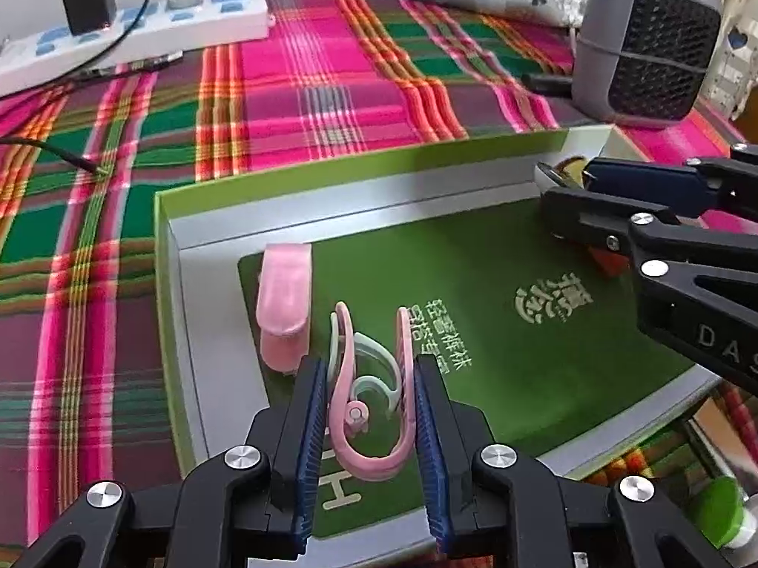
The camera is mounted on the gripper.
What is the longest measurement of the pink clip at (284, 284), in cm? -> 4.7 cm.
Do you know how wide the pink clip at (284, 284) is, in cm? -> 1.8 cm.
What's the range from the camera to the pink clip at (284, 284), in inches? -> 6.1 in.
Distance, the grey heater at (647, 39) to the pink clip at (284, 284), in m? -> 0.271 m.
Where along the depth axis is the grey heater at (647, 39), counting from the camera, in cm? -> 23.3 cm.
